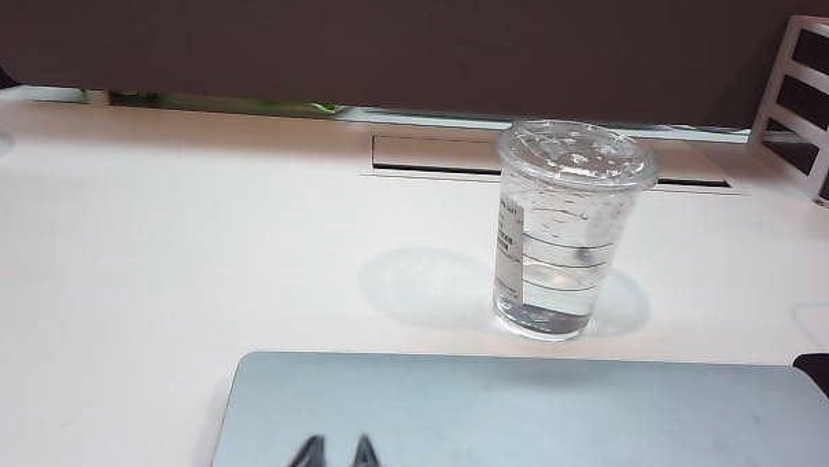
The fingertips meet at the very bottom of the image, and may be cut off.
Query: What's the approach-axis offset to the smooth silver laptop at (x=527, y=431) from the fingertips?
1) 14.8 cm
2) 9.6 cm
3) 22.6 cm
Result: 1
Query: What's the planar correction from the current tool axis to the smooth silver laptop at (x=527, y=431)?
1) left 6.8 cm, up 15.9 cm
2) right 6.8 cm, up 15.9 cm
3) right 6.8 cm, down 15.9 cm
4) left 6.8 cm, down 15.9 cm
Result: 3
